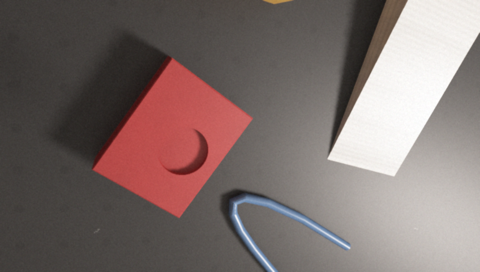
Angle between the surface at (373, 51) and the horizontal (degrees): 90
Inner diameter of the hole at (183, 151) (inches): 0.9
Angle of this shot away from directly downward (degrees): 22
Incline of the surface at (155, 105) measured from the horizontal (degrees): 0
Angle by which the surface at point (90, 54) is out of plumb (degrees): 90
